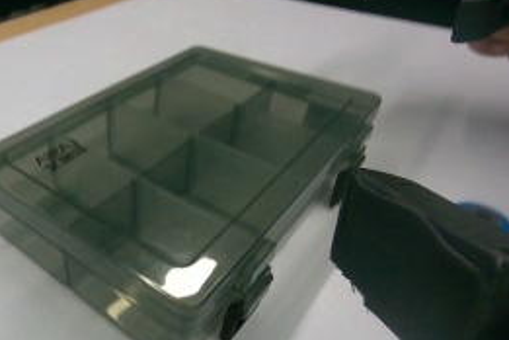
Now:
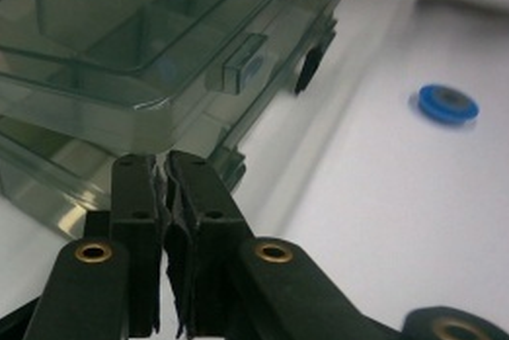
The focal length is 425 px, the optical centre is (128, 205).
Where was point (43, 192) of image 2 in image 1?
[100, 286]
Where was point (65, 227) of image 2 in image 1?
[114, 315]
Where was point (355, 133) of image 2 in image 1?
hidden
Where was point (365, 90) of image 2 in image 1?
hidden
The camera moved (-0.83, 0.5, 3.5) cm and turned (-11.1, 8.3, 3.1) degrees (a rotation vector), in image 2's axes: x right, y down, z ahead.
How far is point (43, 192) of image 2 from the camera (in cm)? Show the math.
Same point in image 1: (100, 286)
Lens distortion: small
Corrected for the turn = (100, 286) rotated by (11.1, -8.3, -3.1) degrees = (40, 206)
Disparity in y = 206 - 192 = 14 px
Pixels from centre = 206 - 205 = 1 px
Depth = (focal length * move down - pixels from centre * move ahead) / disparity = (425 * 0.5 - 1 * 3.5) / 14 = (212.5 - 3.5) / 14 = 209 / 14 = 14.9 cm
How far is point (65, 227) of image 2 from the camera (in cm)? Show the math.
Same point in image 1: (114, 315)
Lens distortion: small
Corrected for the turn = (114, 315) rotated by (11.1, -8.3, -3.1) degrees = (57, 233)
Disparity in x = 57 - 65 = -8 px, too small to triangulate
Estimated depth ~ 15.4 cm
